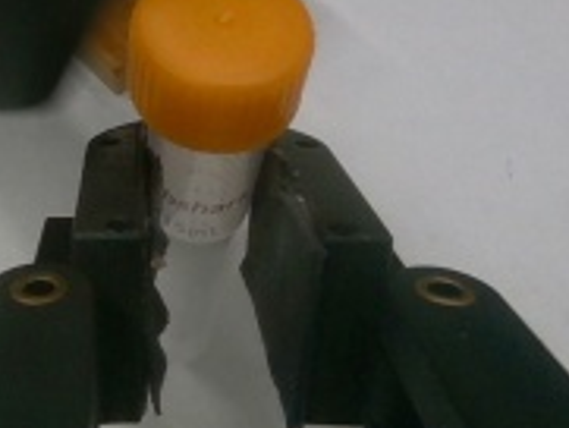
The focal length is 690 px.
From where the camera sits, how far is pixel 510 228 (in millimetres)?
244

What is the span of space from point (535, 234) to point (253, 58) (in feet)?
0.660

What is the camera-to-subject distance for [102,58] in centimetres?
23.9

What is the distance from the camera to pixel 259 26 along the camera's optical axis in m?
0.063

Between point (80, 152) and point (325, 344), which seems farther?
point (80, 152)

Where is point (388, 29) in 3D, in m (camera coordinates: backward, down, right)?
(-0.285, -0.075, 0.041)

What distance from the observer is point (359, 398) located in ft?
0.274

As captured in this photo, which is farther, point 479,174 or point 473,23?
point 473,23

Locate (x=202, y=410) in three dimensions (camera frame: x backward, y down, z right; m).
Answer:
(-0.194, 0.054, -0.023)

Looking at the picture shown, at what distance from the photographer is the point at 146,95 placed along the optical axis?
0.208 ft

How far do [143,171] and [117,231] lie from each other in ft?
0.046

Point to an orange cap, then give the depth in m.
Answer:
(221,55), 0.061 m

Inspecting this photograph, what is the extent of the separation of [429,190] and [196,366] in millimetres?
101

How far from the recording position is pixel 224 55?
61 millimetres

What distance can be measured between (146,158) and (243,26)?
0.091 ft

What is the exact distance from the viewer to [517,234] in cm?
24.3

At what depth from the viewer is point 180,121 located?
0.207ft
